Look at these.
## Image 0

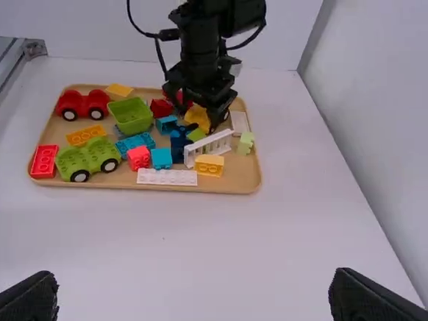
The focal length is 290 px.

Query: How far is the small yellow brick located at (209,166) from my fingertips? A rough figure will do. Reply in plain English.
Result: Approximately 39 cm.
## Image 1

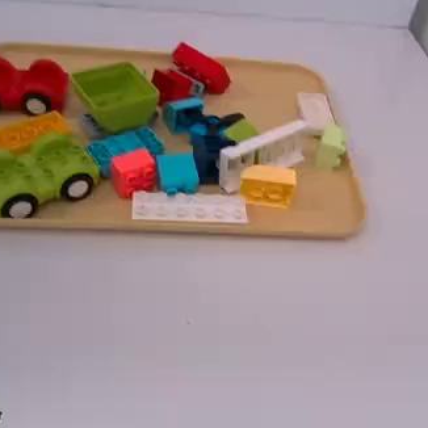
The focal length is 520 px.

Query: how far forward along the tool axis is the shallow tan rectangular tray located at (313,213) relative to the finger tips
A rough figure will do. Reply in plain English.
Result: 35 cm along the approach axis.
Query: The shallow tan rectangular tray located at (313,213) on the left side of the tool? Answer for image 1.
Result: No
